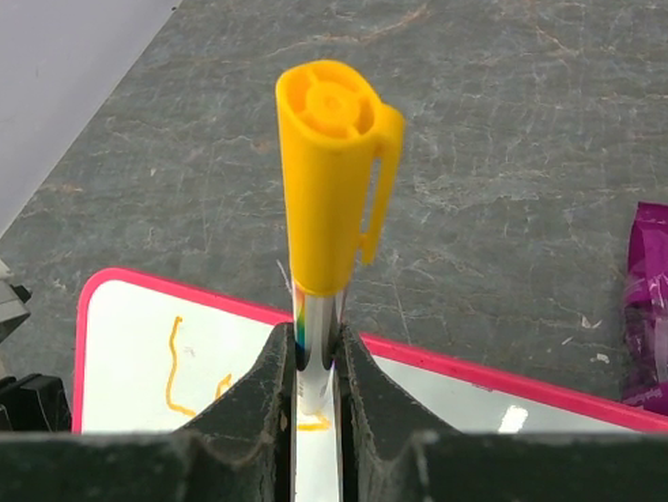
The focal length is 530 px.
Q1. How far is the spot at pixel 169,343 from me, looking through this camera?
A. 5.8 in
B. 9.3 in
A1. B

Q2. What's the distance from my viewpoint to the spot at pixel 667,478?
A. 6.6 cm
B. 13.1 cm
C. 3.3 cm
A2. C

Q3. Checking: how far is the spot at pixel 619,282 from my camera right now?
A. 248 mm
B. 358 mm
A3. B

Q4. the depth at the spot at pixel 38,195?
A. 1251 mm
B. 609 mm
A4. B

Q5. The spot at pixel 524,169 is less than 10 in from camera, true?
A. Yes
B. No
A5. B

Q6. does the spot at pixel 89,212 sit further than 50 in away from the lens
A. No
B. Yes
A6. A

